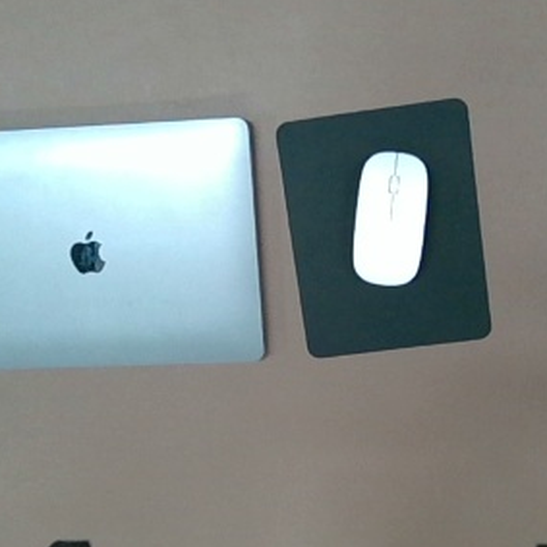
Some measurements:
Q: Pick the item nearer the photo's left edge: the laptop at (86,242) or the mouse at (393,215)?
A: the laptop
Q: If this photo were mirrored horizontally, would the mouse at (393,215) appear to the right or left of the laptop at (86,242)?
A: left
